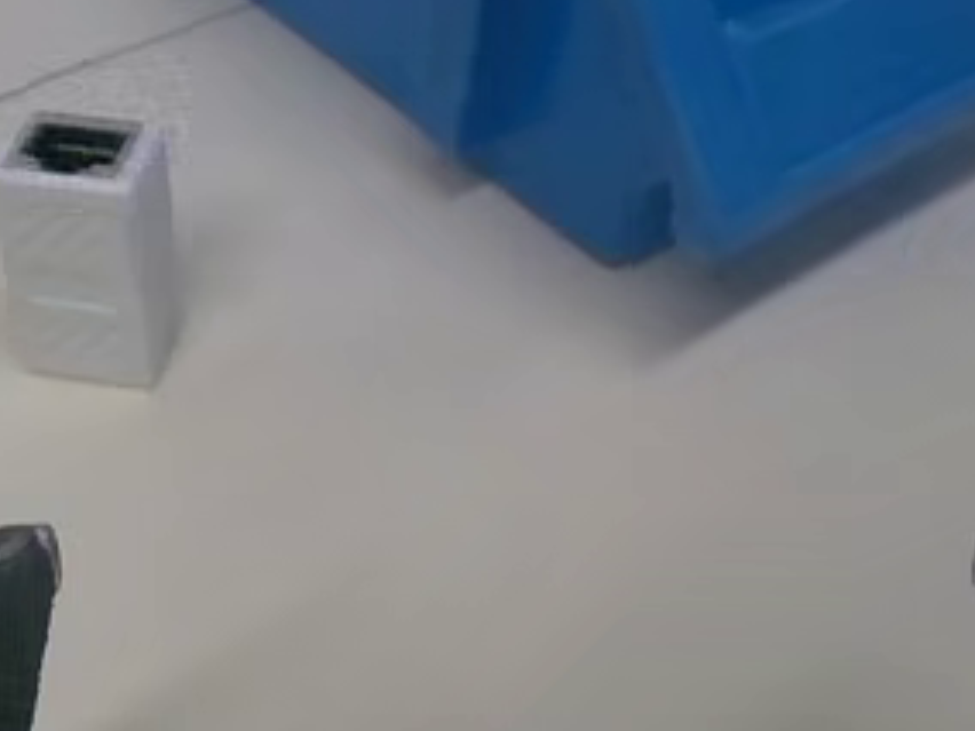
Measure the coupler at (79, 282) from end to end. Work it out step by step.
True size: about 3.8 cm
Opposite edges: (71, 113), (84, 380)
Size in the image = sqrt((84 - 71)^2 + (380 - 113)^2) = 267 px
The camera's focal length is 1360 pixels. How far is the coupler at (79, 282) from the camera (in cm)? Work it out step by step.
Distance = focal length * true size / size in the image = 1360 * 3.8 / 267 = 19.4 cm
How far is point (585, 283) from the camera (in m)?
0.216
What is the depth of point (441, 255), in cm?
21.9
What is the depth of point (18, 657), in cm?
9.2
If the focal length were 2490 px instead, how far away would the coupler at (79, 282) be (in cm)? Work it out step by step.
Distance = focal length * true size / size in the image = 2490 * 3.8 / 267 = 35.4 cm
